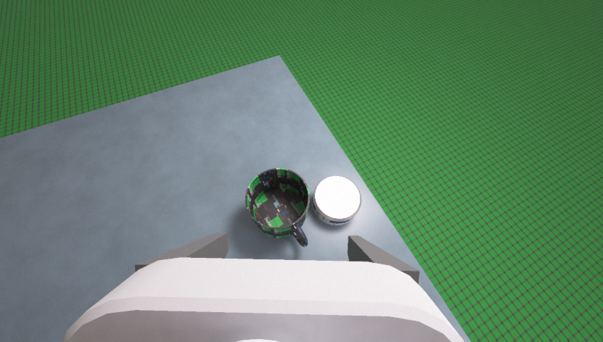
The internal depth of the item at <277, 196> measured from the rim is 7.2 centimetres.
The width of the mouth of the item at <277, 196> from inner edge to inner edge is 9.2 centimetres.
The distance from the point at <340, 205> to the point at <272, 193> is 12.6 centimetres.
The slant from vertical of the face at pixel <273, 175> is 1 degree.
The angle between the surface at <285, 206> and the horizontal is 0 degrees.
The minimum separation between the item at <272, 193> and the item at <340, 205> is 1.0 centimetres.
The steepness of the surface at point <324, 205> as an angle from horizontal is 0 degrees.
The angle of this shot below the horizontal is 63 degrees.
